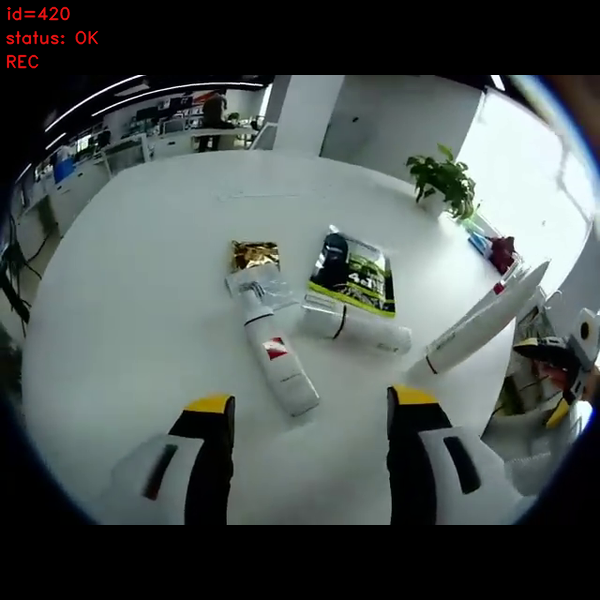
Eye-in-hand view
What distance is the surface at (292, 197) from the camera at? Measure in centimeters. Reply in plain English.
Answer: Measured from the camera, the surface at (292, 197) is 39.9 cm away.
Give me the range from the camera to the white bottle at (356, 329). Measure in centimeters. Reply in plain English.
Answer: Along the camera's viewing axis, the white bottle at (356, 329) is 18.2 cm out.
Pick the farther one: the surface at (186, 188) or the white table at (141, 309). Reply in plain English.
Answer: Comparing how far the surface at (186, 188) and the white table at (141, 309) are from the camera, the farther is the surface at (186, 188).
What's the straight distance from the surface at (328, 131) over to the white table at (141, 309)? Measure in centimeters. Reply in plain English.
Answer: As the crow flies, the surface at (328, 131) to the white table at (141, 309) is 385.7 cm.
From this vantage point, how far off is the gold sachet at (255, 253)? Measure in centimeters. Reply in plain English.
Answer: From the viewpoint of this photo, the gold sachet at (255, 253) is 25.0 cm away.
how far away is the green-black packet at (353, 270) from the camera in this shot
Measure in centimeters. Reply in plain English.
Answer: Measured from the camera, the green-black packet at (353, 270) is 26.9 cm away.
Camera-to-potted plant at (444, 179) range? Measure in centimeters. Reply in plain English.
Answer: In this image, the depth of the potted plant at (444, 179) is roughly 56.3 cm.
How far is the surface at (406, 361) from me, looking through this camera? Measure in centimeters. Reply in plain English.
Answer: The depth at the surface at (406, 361) is 20.0 cm.
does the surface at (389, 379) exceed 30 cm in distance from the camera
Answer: No.
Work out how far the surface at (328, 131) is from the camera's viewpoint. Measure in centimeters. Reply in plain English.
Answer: The depth at the surface at (328, 131) is 253.9 cm.
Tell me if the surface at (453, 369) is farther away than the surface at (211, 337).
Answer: Yes.
